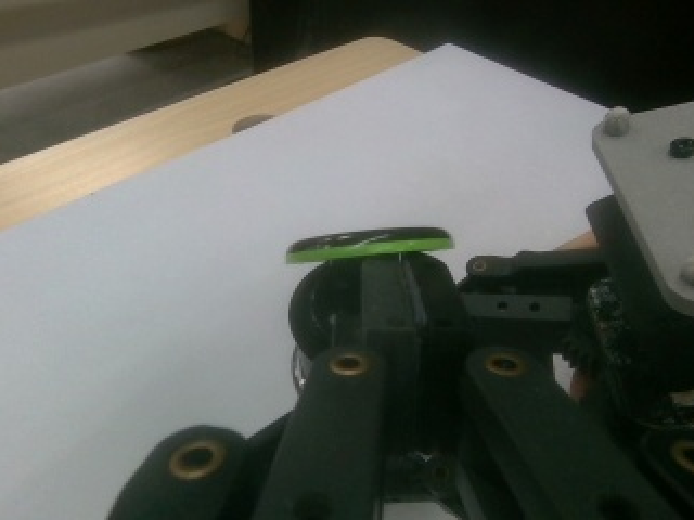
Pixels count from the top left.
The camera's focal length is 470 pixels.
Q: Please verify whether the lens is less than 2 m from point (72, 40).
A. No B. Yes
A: B. Yes
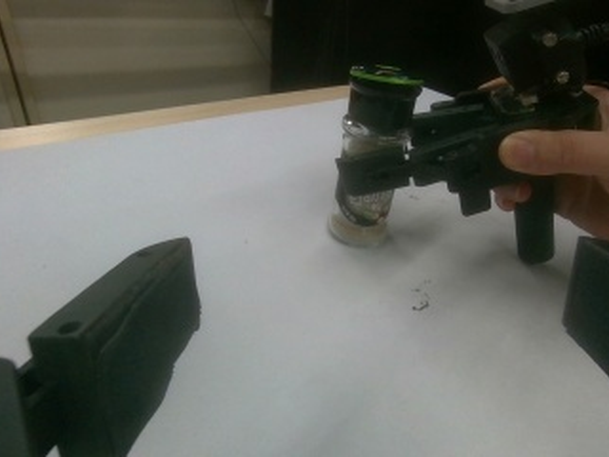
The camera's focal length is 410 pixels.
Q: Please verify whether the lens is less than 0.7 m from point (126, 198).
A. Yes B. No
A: A. Yes
